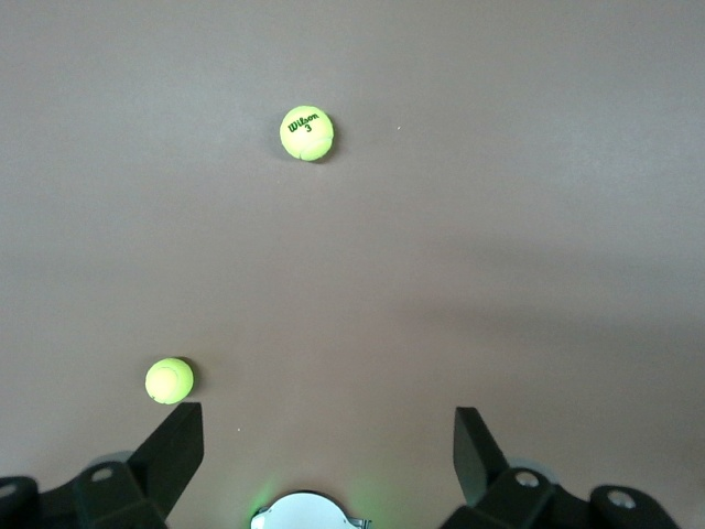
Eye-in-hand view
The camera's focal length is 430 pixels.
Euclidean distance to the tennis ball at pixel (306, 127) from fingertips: 441 mm
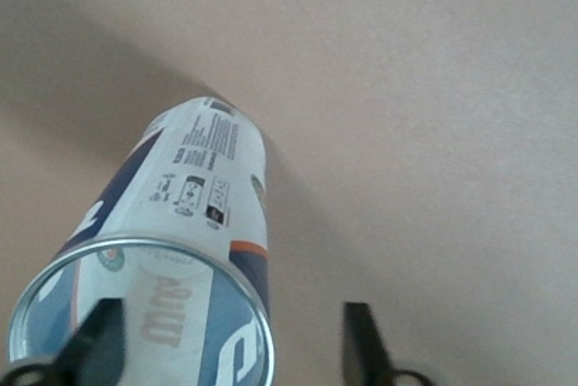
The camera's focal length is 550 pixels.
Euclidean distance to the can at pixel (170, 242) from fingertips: 37 mm
